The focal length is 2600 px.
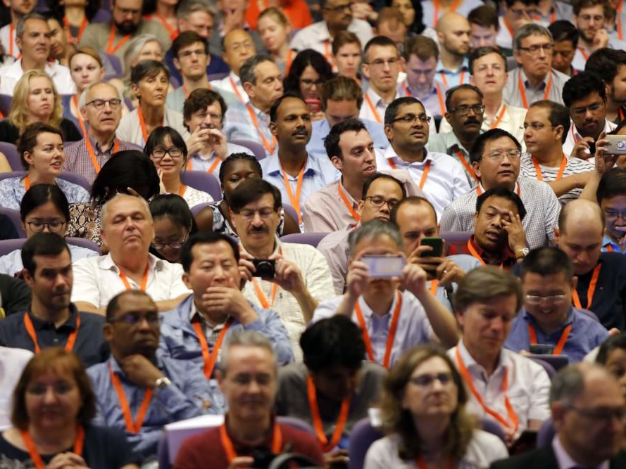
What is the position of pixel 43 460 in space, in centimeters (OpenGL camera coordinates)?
(-75, -63, -727)

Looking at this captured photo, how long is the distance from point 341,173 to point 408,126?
1.76 ft

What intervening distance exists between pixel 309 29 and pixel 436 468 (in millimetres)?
11329

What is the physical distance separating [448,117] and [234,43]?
10.2 ft

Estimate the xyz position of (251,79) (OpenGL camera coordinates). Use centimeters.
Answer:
(-37, 93, -1563)

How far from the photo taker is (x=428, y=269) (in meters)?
9.55

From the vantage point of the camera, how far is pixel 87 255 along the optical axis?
35.9ft

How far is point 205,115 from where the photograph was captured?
1415cm

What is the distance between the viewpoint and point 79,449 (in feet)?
24.1

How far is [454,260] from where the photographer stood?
10380 mm

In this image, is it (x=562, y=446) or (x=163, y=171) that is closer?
(x=562, y=446)

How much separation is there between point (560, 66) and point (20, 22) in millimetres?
3535

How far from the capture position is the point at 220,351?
8806mm

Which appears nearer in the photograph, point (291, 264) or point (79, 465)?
point (79, 465)

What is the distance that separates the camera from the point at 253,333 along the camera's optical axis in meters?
7.55

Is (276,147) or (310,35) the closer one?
(276,147)

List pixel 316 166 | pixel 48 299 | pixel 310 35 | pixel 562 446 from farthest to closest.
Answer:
pixel 310 35
pixel 316 166
pixel 48 299
pixel 562 446

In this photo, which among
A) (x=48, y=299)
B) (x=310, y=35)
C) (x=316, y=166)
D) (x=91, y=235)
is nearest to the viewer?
(x=48, y=299)

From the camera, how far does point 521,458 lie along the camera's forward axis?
6888mm

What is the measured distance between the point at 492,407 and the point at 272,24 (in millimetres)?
9534

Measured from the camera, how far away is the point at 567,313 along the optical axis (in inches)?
364

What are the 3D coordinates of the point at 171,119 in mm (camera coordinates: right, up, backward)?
(-814, 664, -14965)

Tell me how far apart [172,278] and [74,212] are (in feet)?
4.66
